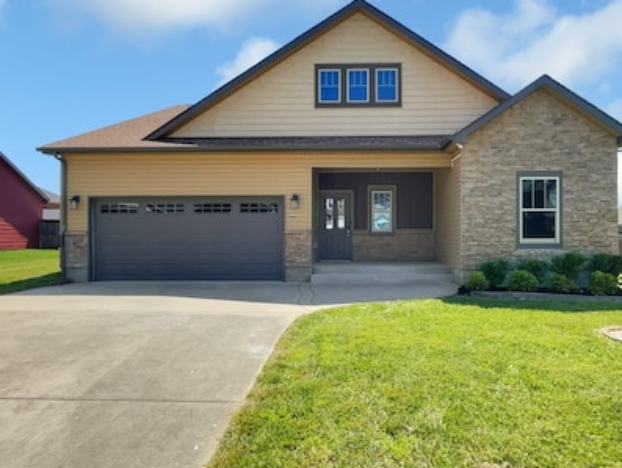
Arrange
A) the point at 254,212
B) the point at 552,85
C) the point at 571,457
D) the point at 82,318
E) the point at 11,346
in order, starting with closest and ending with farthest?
1. the point at 571,457
2. the point at 11,346
3. the point at 82,318
4. the point at 552,85
5. the point at 254,212

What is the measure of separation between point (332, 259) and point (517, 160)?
6413 millimetres

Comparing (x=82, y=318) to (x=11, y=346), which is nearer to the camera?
(x=11, y=346)

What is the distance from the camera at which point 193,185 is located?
41.8ft

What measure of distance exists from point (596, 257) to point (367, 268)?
544 cm

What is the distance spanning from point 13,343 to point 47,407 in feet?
9.34

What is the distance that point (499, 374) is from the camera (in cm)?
490

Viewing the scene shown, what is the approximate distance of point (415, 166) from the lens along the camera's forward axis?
40.2ft

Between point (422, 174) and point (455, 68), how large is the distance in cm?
341

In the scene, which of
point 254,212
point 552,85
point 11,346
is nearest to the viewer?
point 11,346

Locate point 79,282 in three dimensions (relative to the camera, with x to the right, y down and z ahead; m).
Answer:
(-5.97, 1.19, 13.09)

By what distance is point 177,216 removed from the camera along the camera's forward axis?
13006 millimetres

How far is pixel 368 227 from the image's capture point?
14.9 m

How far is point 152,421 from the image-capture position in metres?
4.28

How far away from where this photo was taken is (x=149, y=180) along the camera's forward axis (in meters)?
12.8

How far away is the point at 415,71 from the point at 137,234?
8.87 metres

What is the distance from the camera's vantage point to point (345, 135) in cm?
1327

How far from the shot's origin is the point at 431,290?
11.0 metres

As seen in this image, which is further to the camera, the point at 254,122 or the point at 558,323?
the point at 254,122

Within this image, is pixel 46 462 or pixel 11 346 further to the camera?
pixel 11 346

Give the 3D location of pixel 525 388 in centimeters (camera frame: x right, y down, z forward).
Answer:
(201, 143, 452)

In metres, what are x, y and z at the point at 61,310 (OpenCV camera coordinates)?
(-4.55, 1.36, 9.36)

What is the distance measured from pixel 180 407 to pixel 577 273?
9.31 m
